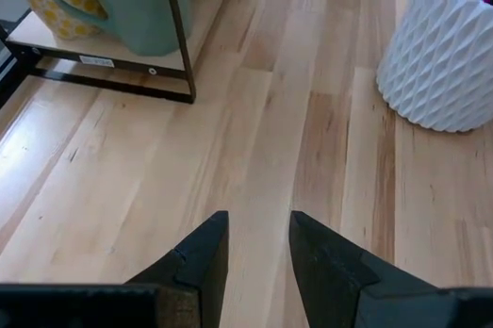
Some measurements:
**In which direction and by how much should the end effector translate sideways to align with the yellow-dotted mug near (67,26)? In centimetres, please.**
left by 17.5cm

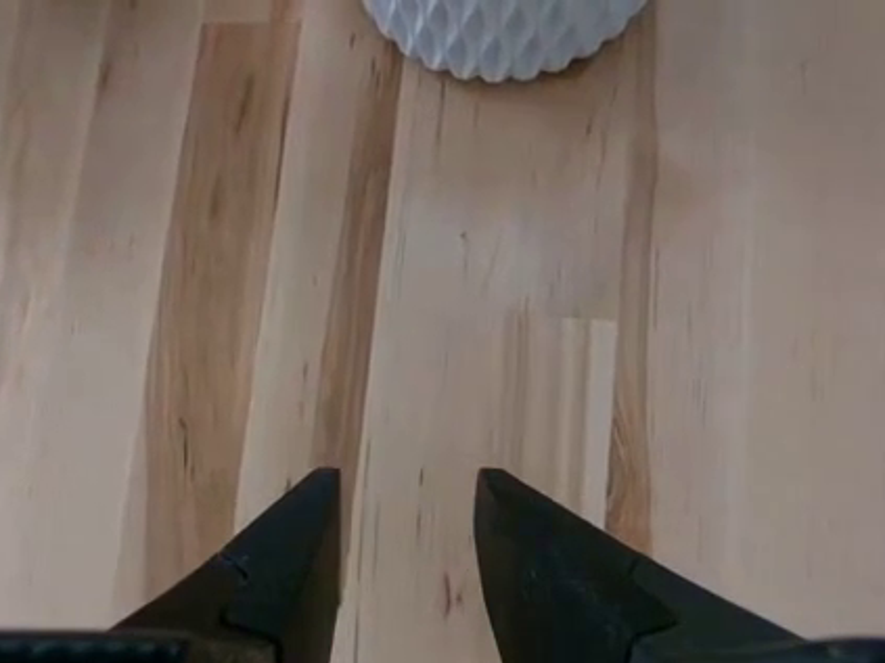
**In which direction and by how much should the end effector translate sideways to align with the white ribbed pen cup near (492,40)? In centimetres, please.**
right by 3.6cm

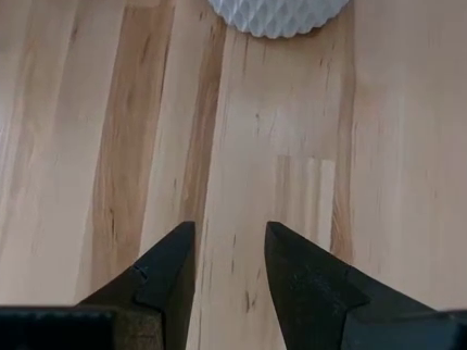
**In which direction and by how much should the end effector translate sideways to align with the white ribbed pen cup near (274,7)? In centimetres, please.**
right by 3.5cm

